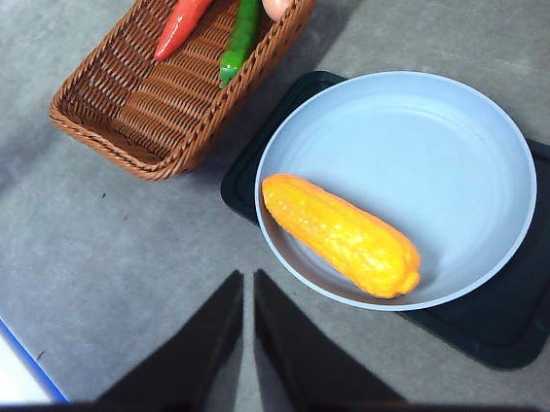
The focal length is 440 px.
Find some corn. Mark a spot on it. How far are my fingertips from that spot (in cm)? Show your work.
Where the fingertips would meet: at (249, 282), depth ≈ 12.3 cm
Corn: at (343, 235), depth ≈ 29.8 cm
Forward = object depth − fingertip depth = 29.8 − 12.3 = 17.5 cm
Right of the fingertips ≈ 6.5 cm
Down from the fingertips ≈ 1.0 cm
Total distance = √(forward² + right² + down²) = √(17.5² + 6.5² + 1.0²) = 18.7 cm
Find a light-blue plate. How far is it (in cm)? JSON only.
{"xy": [453, 131], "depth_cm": 35.0}
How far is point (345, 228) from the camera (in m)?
0.299
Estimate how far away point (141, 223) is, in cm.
42.0
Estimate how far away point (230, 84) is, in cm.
38.3
